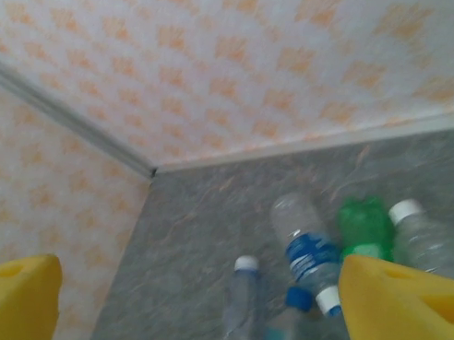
### Quick check: is the green bottle more than 920 mm away from the fingertips on the gripper, as the crow flies? Write 1 for yes and 0 for no.
0

### Going from the green bottle at (365, 224) to the white cap at (409, 207), what are the camera-frame left/right, up/down and forward/back distances?
Right 42 mm, up 23 mm, back 16 mm.

